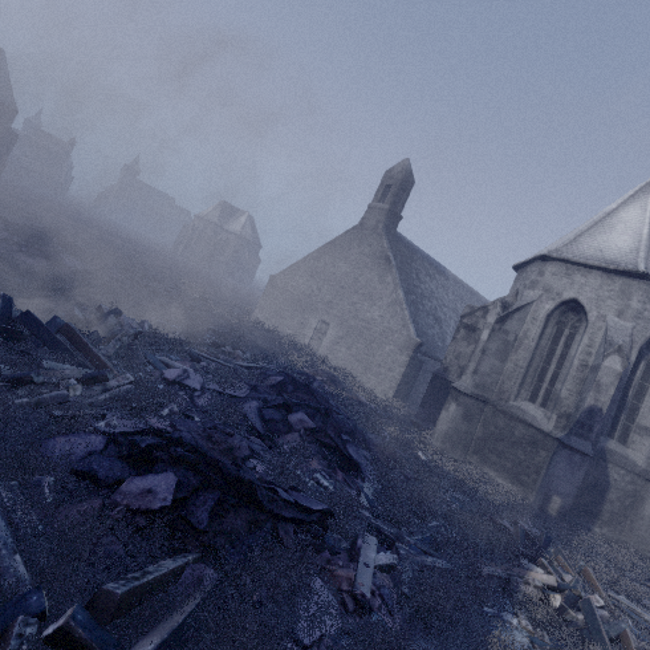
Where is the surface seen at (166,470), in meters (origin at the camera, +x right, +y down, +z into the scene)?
(-1.73, 1.58, 4.97)

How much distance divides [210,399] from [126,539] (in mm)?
4926

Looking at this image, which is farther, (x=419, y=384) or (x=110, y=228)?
(x=110, y=228)

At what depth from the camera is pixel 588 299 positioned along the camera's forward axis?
12.6 meters

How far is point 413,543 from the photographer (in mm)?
6933

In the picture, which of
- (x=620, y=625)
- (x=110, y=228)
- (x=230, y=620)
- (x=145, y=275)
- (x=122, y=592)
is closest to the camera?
(x=122, y=592)

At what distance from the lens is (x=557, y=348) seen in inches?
522

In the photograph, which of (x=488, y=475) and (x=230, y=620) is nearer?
(x=230, y=620)

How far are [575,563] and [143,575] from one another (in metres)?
8.34

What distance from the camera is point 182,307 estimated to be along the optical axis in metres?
19.0

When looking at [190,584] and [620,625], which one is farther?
[620,625]

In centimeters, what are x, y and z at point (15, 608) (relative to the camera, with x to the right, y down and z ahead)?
(-197, 179, 302)

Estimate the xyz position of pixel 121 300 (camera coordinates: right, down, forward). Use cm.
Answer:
(-687, -90, 1488)

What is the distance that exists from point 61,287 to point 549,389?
1500 centimetres

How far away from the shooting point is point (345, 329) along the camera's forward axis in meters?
23.8

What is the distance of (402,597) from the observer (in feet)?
18.0

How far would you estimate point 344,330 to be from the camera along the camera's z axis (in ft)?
78.4

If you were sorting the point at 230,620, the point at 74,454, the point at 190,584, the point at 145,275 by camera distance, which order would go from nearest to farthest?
1. the point at 230,620
2. the point at 190,584
3. the point at 74,454
4. the point at 145,275

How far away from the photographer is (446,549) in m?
7.19

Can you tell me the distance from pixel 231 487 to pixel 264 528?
602mm

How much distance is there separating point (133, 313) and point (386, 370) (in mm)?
11687

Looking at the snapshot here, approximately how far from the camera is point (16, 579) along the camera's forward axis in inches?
132

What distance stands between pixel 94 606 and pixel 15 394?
3.73 meters
